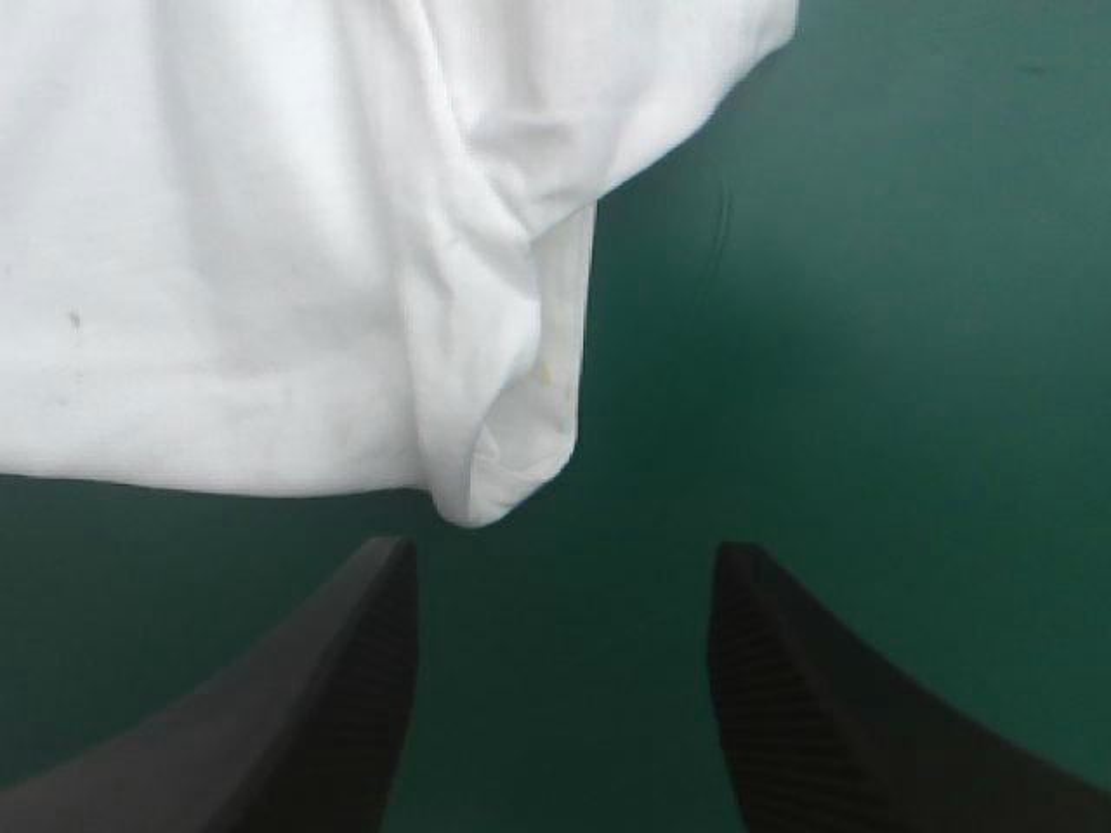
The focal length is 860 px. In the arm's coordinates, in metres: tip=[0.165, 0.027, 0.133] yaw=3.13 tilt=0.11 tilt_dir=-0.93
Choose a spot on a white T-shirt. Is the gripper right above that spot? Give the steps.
White T-shirt: pixel (299, 221)
Where the gripper would land: (577, 462)
Error right in the image ≈ -0.053 m
Error up in the image ≈ 0.047 m
Image right, in the arm's axes = (cos(yaw), sin(yaw)) = (cos(3.13), sin(3.13)) = (-1.000, 0.012)
Image up, in the arm's axes = (-sin(yaw), cos(yaw)) = (-0.012, -1.000)
Move = error right * image right + error up * image up = -0.053 * (-1.000, 0.012) + 0.047 * (-0.012, -1.000) = (0.052, -0.048) m
Target = tip + move = (0.165, 0.027) + (0.052, -0.048) = (0.217, -0.021) m
Distance to move = sqrt(0.052^2 + (-0.048)^2) = 0.071 m
Lined up (within 0.02 m)? 0.071 >= 0.02, so no
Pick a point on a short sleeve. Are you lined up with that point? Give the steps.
Short sleeve: pixel (573, 94)
Where the gripper would land: (577, 462)
Error right in the image ≈ -0.002 m
Error up in the image ≈ 0.070 m
Image right, in the arm's axes = (cos(yaw), sin(yaw)) = (cos(3.13), sin(3.13)) = (-1.000, 0.012)
Image up, in the arm's axes = (-sin(yaw), cos(yaw)) = (-0.012, -1.000)
Move = error right * image right + error up * image up = -0.002 * (-1.000, 0.012) + 0.070 * (-0.012, -1.000) = (0.001, -0.070) m
Target = tip + move = (0.165, 0.027) + (0.001, -0.070) = (0.166, -0.043) m
Distance to move = sqrt(0.001^2 + (-0.070)^2) = 0.070 m
Lined up (within 0.02 m)? 0.070 >= 0.02, so no
